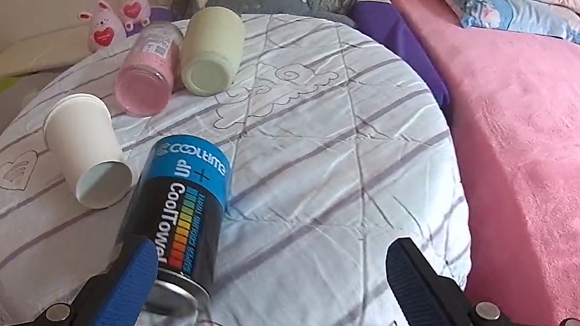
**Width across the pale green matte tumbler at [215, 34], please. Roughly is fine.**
Around 7 centimetres across.

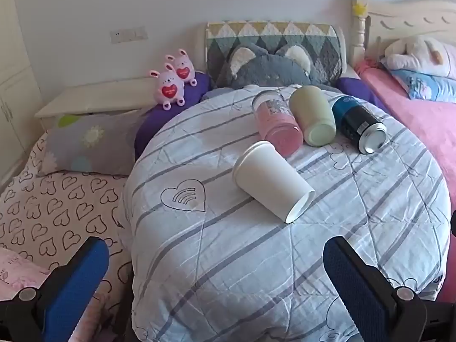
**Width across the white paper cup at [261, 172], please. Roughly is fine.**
Around 6 centimetres across.

